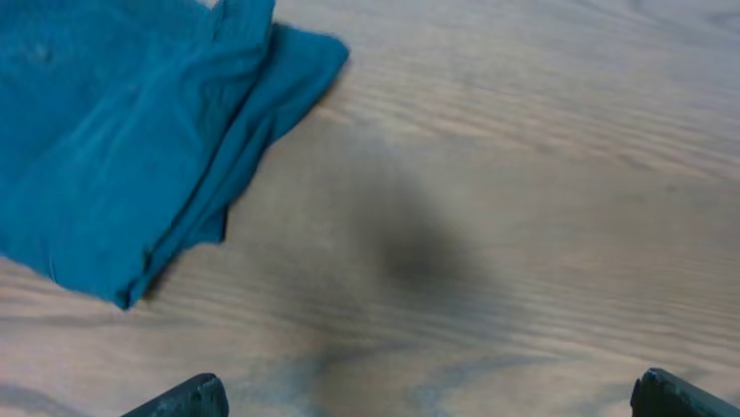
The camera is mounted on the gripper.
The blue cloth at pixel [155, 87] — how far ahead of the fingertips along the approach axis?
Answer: 23.1 cm
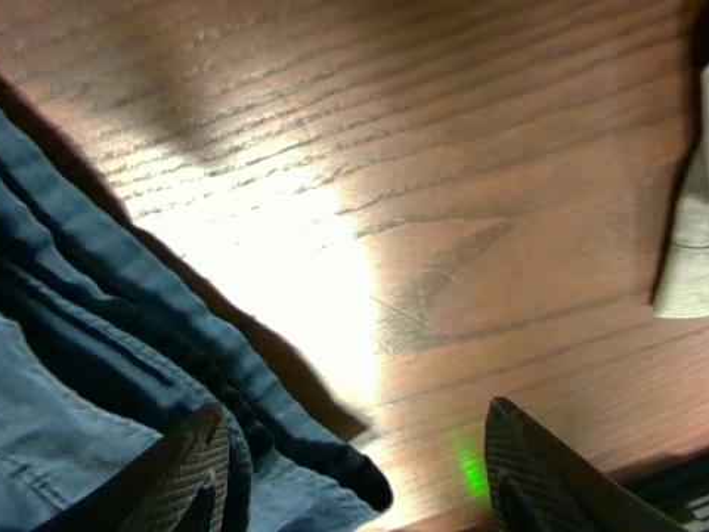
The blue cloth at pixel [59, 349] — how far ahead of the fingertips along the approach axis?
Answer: 4.3 cm
